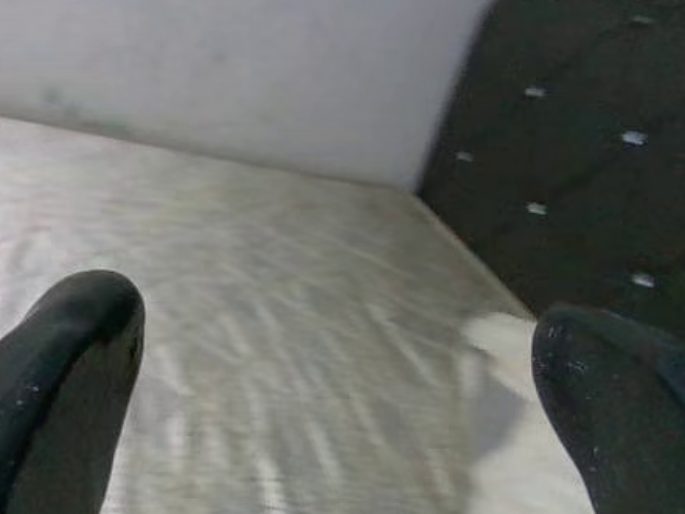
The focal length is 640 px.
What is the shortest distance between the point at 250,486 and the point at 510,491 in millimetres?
237

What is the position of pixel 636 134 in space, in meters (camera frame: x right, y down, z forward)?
(0.445, -0.186, 0.990)

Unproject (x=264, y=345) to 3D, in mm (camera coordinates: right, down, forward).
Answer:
(-101, 114, 799)

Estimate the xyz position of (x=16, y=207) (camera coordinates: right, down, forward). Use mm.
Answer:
(-478, -73, 892)

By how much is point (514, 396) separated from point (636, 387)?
624mm

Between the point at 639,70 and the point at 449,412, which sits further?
the point at 639,70

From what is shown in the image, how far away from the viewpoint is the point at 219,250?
3.210 ft

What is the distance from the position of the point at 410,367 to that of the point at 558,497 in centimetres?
35.4

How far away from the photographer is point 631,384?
7.8 centimetres

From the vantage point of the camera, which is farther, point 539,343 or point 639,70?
point 639,70

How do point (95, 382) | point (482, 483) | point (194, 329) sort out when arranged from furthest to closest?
point (194, 329) → point (482, 483) → point (95, 382)

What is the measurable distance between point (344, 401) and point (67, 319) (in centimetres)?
69.6

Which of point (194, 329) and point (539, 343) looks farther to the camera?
point (194, 329)

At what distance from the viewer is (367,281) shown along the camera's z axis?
104.4 cm

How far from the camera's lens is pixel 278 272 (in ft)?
3.214

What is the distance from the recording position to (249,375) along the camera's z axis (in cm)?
73.5

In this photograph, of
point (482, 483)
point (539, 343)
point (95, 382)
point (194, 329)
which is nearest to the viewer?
point (95, 382)

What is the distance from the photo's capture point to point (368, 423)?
28.80 inches

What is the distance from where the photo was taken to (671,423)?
0.232 feet

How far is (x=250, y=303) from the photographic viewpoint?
2.862ft

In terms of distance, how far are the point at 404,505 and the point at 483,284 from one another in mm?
616

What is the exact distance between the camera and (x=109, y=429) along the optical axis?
0.285 feet

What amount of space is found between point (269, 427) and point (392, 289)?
0.432 metres
